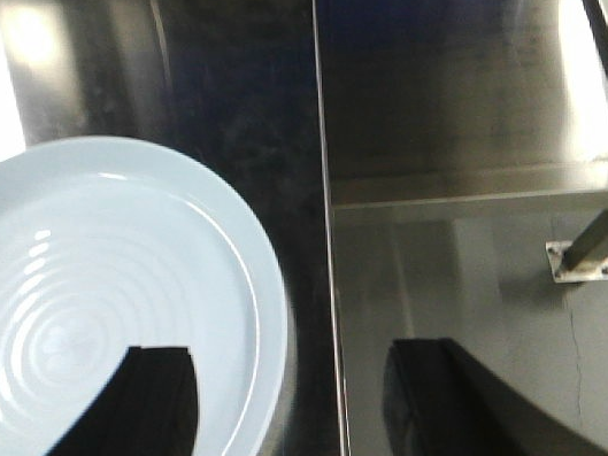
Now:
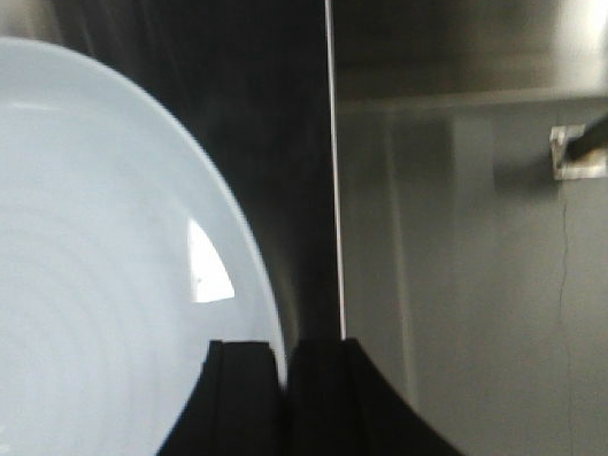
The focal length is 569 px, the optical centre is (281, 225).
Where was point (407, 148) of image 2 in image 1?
[416, 262]
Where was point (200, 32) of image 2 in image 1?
[233, 79]
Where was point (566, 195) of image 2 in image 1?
[570, 305]
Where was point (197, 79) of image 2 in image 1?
[230, 106]
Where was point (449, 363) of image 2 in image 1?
out of view
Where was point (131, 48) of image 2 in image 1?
[189, 90]
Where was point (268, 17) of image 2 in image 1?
[277, 69]
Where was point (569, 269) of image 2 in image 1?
[582, 376]
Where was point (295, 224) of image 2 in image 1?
[294, 188]
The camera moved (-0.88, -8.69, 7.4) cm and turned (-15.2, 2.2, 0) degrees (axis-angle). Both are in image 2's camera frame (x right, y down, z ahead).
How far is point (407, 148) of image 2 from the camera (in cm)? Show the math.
In image 1: (416, 262)
Lens distortion: small
With the camera's turn undone = (416, 262) rotated by (15.2, -2.2, 0) degrees = (395, 110)
Parallax in y = 110 - 148 = -38 px
Pixels from centre = 110 - 225 = -115 px
Depth = (focal length * move down - pixels from centre * move ahead) / parallax = (569 * (-8.69) - (-115) * 7.4) / (-38) = (-4944.61 - (-851)) / (-38) = -4093.61 / (-38) = 107.7 cm
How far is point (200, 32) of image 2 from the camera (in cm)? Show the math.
In image 1: (233, 79)
Lens distortion: small
With the camera's turn undone = (233, 79) rotated by (15.2, -2.2, 0) degrees = (204, -99)
Parallax in y = -99 - 32 = -131 px
Pixels from centre = -99 - 225 = -324 px
Depth = (focal length * move down - pixels from centre * move ahead) / parallax = (569 * (-8.69) - (-324) * 7.4) / (-131) = (-4944.61 - (-2397.6)) / (-131) = -2547.01 / (-131) = 19.4 cm
